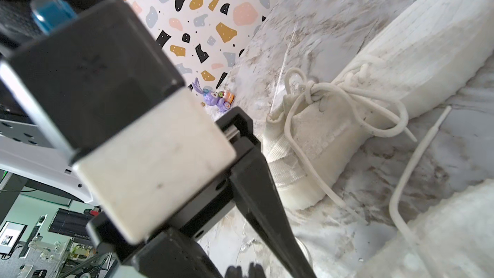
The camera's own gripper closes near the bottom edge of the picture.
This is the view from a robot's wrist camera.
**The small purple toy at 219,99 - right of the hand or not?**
no

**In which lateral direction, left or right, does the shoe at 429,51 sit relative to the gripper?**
right

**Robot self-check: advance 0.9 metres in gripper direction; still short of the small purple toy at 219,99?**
no

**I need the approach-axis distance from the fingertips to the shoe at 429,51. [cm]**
approx. 11.7 centimetres

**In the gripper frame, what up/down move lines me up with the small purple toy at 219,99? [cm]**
down by 6.1 centimetres

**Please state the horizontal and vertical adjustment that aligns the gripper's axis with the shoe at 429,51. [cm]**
right by 13.1 centimetres, up by 6.7 centimetres

